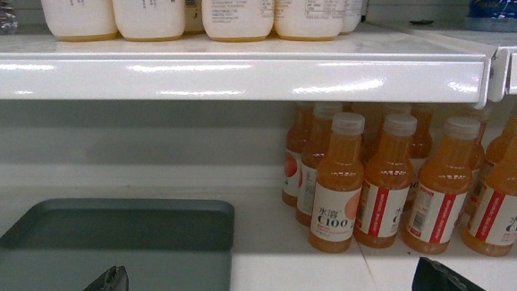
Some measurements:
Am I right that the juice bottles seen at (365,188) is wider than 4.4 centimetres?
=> yes
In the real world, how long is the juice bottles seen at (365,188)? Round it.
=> It comes to about 0.20 metres.
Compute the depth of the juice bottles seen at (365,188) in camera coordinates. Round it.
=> The camera is 0.50 metres from the juice bottles seen at (365,188).
